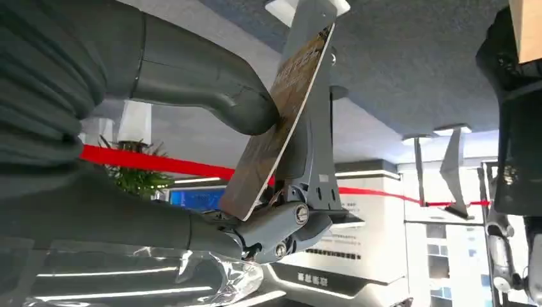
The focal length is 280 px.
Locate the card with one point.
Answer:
[282,122]

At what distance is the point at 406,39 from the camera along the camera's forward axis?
5.146ft

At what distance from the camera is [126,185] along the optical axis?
90.57 inches

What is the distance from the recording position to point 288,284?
5560 mm

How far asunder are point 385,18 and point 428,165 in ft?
13.988

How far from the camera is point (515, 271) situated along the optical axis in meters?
1.475

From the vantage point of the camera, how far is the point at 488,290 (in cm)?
440.6

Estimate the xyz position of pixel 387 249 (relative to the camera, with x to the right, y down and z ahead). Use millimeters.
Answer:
(1921, 1572, 4580)

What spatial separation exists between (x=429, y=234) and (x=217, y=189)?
5.047 metres

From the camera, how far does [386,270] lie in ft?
14.788

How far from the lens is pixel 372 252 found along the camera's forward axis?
4695mm

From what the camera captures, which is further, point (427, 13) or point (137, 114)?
point (137, 114)

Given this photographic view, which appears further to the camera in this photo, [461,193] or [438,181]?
[438,181]

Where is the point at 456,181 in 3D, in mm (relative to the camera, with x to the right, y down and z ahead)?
(1943, 279, 2880)

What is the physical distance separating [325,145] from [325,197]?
22.5 cm

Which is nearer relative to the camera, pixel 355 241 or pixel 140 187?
pixel 140 187

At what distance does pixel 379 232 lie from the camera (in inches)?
184.46

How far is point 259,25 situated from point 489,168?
490.3 cm
